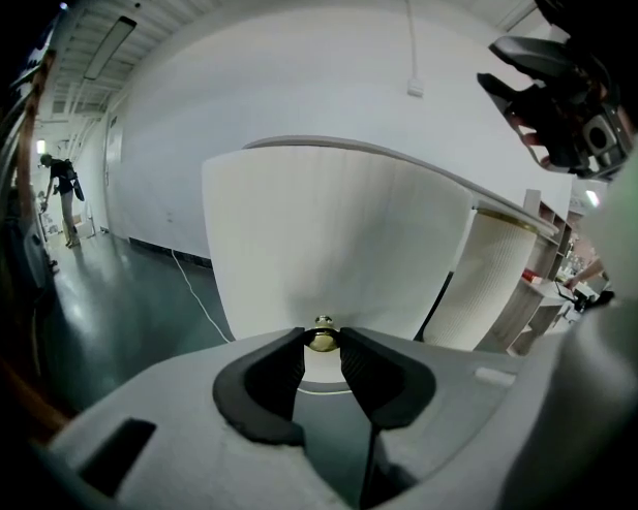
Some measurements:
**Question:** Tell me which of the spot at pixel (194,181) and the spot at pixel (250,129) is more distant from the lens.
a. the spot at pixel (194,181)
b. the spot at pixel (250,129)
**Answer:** a. the spot at pixel (194,181)

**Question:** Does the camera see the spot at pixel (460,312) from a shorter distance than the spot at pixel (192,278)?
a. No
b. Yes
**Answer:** b. Yes

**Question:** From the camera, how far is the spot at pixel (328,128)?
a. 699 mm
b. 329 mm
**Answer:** a. 699 mm

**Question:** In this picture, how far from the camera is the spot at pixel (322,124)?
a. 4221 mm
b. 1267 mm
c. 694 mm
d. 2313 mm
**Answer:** c. 694 mm

